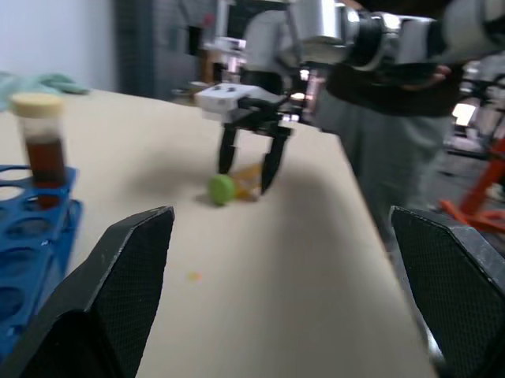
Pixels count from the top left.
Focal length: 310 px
Which way the blue rack at <37, 236> moves to reach the green cap at <222, 185>, left or right in the image: right.
toward the green cap at <222, 185>, the camera-relative depth direction for the blue rack at <37, 236>: farther
